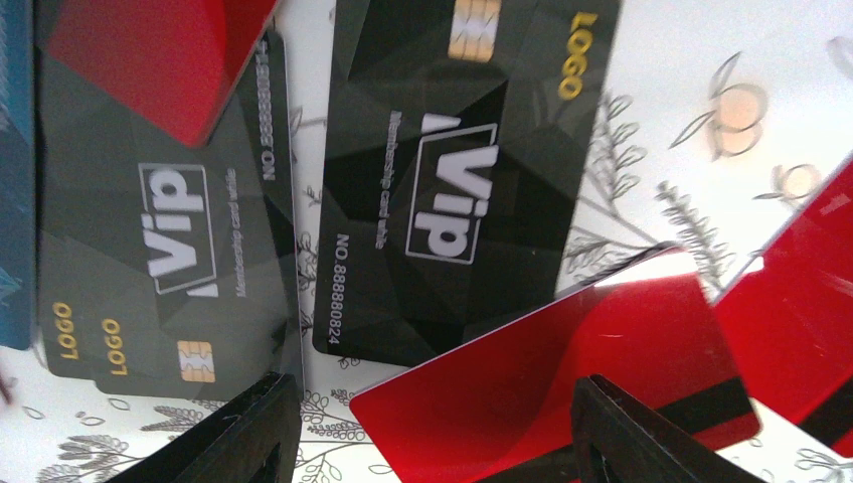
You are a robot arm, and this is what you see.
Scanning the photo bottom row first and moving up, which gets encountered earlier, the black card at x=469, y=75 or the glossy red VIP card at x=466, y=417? the glossy red VIP card
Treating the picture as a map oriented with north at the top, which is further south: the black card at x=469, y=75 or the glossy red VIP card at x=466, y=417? the glossy red VIP card
